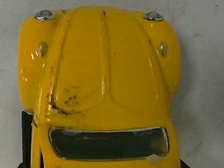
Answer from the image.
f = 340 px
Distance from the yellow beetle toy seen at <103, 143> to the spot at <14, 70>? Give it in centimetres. I get 4.0cm.
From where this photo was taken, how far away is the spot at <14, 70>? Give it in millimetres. It's 103mm away.
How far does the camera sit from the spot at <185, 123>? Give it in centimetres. Roughly 11.7cm.
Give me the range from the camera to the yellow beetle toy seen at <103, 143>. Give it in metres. Maybe 0.081m.
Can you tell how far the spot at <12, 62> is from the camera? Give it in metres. About 0.103m.
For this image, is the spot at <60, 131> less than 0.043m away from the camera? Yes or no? No
